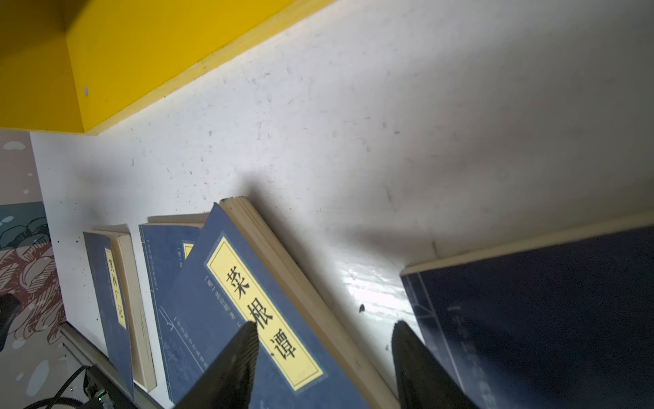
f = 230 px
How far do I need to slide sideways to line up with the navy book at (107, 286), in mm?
279 mm left
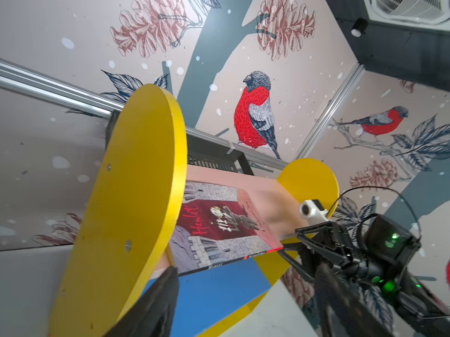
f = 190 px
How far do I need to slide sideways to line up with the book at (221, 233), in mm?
32 mm left
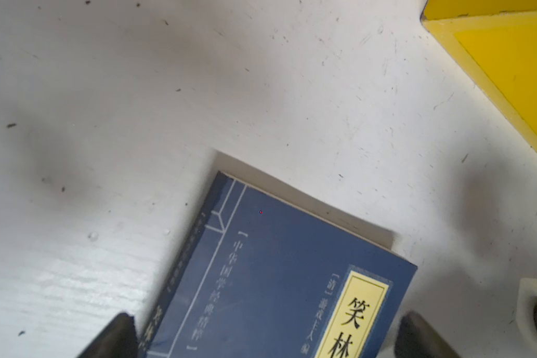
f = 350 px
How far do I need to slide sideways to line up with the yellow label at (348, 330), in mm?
46 mm right
